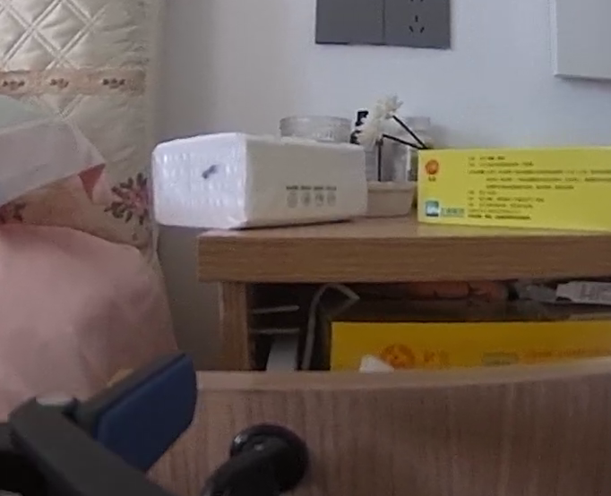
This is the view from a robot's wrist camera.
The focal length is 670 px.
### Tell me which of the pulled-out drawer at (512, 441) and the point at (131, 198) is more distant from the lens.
It's the point at (131, 198).

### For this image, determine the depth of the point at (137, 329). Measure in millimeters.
Estimated at 505 millimeters.

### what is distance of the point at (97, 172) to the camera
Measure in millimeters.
Its depth is about 523 millimeters.

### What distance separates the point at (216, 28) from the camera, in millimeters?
The depth is 792 millimeters.

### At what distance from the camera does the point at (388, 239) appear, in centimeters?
That's 36.3 centimeters.

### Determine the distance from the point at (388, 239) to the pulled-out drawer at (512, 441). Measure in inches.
The distance is about 7.3 inches.

